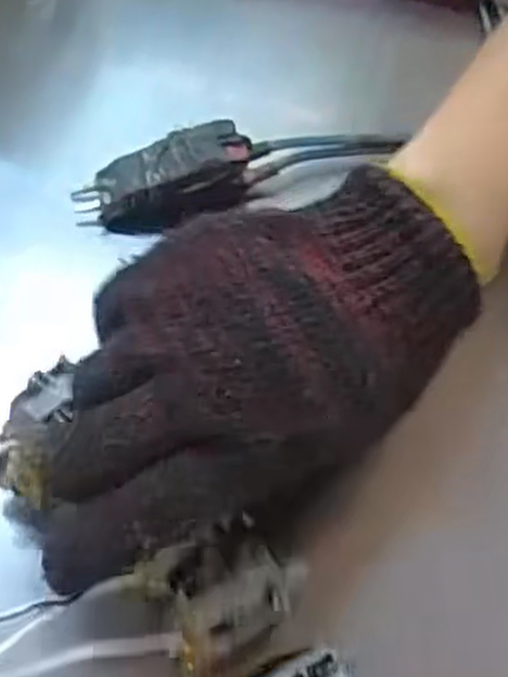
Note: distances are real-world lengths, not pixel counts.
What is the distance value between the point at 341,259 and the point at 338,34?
0.985ft

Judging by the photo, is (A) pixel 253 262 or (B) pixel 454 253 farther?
(B) pixel 454 253

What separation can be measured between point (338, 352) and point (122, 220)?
0.176 metres

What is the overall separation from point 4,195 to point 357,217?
32.0 cm

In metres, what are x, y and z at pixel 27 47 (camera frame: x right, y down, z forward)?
(-0.143, -0.184, 0.520)

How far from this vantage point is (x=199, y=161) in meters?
0.397

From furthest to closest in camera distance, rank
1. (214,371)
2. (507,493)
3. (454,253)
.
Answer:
(507,493) → (454,253) → (214,371)

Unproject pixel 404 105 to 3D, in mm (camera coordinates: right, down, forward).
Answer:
(100, -155, 559)

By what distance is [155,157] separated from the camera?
1.320 feet

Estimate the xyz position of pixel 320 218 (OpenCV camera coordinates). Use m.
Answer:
(0.023, -0.043, 0.301)

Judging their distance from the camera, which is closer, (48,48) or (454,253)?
(454,253)

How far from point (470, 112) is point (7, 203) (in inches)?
12.73

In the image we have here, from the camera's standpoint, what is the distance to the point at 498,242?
1.062ft

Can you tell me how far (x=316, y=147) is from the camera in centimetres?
43.7

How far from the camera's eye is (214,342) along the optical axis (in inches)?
10.49

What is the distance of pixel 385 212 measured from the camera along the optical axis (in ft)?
0.998

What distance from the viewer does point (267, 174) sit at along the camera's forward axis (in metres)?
0.431

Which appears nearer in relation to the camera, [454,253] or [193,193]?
[454,253]

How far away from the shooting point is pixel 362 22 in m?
0.535

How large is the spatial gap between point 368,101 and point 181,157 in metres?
0.207

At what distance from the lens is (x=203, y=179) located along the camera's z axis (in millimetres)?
404

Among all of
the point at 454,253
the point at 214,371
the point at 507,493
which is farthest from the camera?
the point at 507,493

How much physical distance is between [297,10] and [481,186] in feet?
0.883
